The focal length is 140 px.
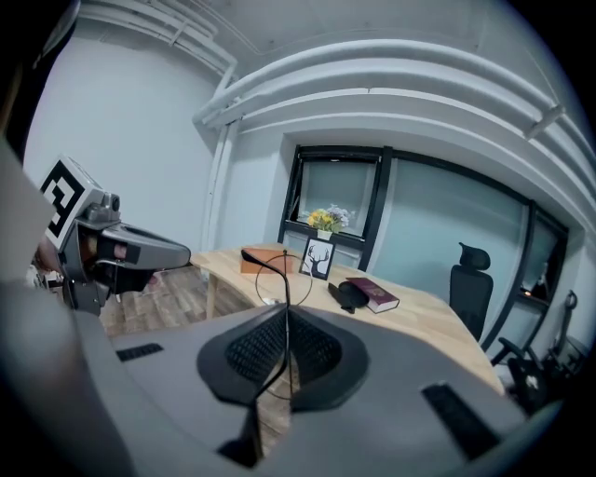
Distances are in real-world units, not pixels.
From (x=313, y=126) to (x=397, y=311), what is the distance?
1428 millimetres

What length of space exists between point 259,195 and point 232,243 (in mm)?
690

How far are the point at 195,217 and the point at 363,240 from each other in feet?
6.752

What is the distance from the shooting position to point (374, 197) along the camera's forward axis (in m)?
1.089

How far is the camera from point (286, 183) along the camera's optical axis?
1.426 metres

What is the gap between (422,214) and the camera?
94.3cm

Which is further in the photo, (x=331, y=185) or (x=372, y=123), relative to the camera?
(x=331, y=185)

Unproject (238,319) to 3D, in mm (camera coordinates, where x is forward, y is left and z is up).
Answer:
(81, 35, -53)

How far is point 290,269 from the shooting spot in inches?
26.97

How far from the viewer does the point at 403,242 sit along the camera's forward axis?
1043 mm

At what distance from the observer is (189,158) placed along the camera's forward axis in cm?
140.5

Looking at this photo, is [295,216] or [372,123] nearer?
[372,123]

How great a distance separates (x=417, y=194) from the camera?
948 mm

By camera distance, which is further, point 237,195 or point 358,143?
point 237,195

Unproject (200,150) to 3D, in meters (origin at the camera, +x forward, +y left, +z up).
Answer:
(1.482, 1.203, 1.147)

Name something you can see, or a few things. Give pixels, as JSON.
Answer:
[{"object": "thin wire-framed glasses", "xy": [277, 270]}]

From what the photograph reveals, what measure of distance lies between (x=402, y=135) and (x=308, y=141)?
86.0 cm

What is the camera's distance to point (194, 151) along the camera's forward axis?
4.638ft
